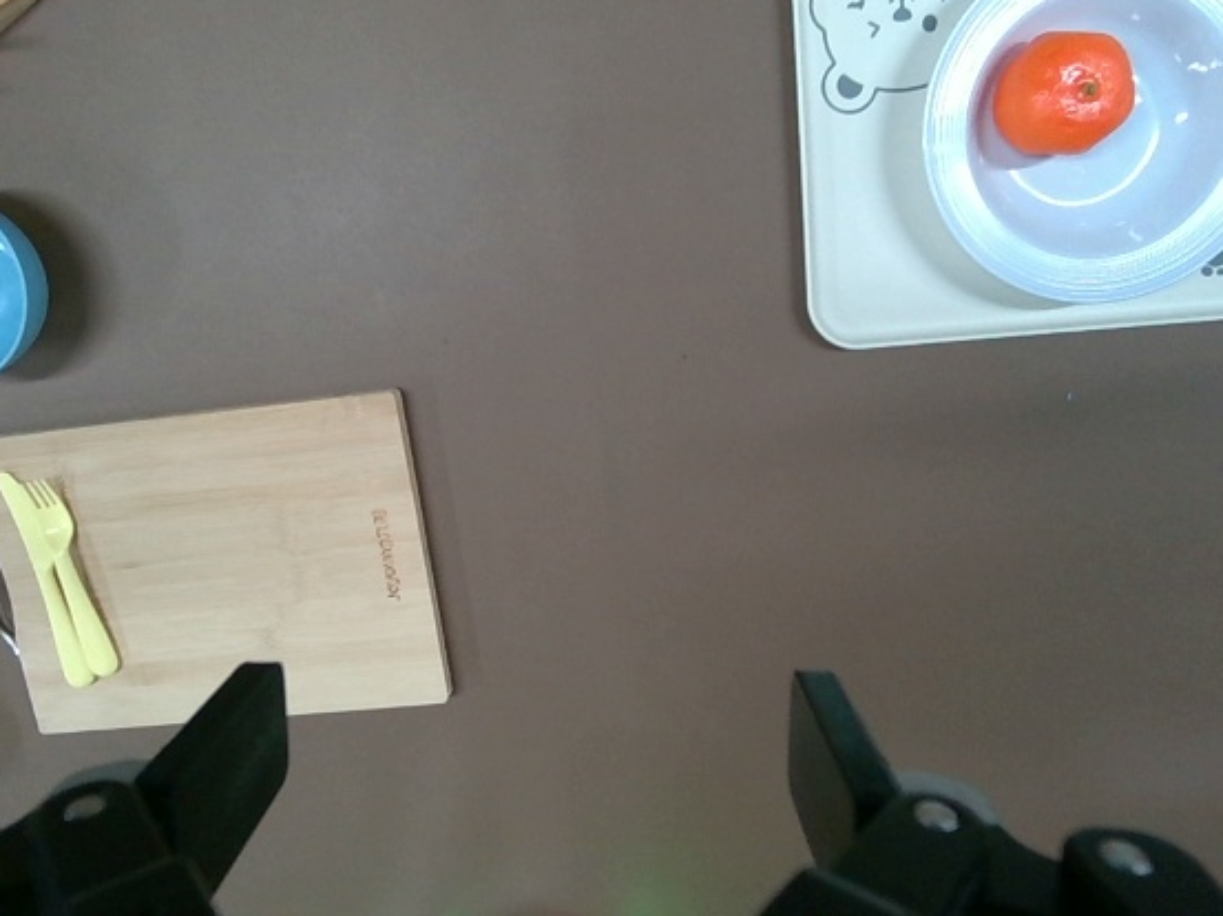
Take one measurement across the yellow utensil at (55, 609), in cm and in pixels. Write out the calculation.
Real span ≈ 16.8 cm
Edges: (8, 475), (83, 685)
Apparent span = sqrt((83 - 8)^2 + (685 - 475)^2) = 223 px
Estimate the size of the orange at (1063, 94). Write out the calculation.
Real span ≈ 7.1 cm
Edges: (1063, 32), (1063, 153)
Apparent span = 153 - 32 = 121 px
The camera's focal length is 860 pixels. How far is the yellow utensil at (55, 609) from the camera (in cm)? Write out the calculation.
Depth = focal length * real span / apparent span = 860 * 16.8 / 223 = 64.8 cm
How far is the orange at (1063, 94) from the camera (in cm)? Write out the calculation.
Depth = focal length * real span / apparent span = 860 * 7.1 / 121 = 50.5 cm
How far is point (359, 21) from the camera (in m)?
0.566
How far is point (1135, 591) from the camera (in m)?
0.604
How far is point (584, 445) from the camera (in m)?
0.611
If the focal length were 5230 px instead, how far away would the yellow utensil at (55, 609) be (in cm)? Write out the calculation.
Depth = focal length * real span / apparent span = 5230 * 16.8 / 223 = 394.0 cm
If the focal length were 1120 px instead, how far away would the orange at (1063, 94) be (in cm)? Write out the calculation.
Depth = focal length * real span / apparent span = 1120 * 7.1 / 121 = 65.7 cm
